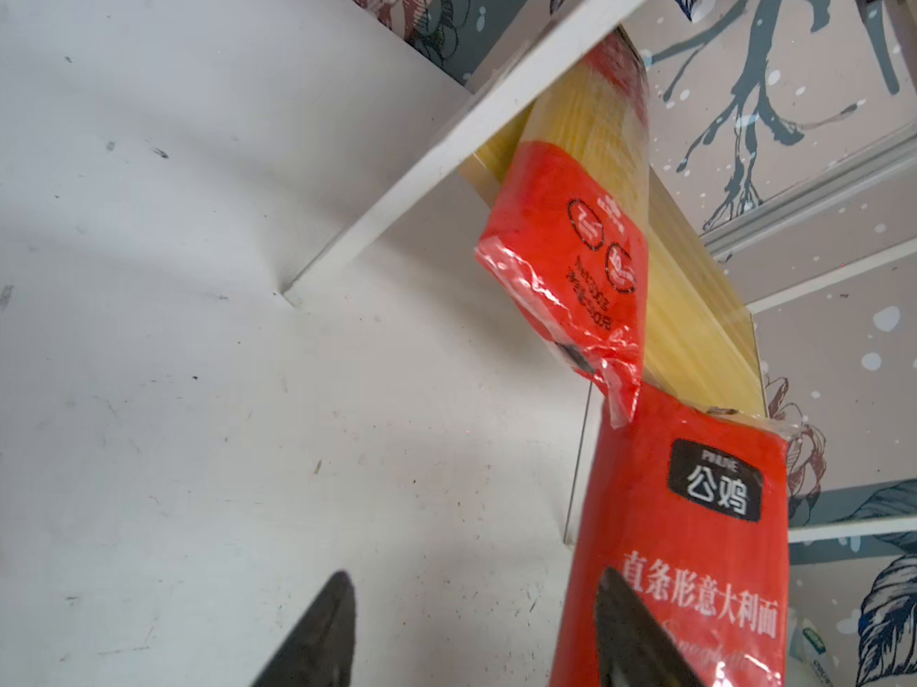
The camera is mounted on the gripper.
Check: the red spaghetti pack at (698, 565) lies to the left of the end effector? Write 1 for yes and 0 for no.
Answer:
0
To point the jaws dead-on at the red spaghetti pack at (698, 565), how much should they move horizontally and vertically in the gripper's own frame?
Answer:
right 3.3 inches, down 2.5 inches
